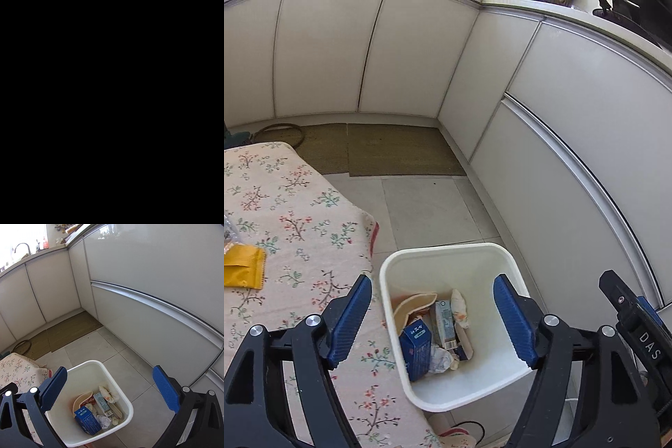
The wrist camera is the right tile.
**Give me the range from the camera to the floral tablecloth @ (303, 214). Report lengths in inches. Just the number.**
10.5

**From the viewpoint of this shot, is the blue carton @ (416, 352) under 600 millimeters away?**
Yep.

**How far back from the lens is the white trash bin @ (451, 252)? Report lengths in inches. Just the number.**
12.8

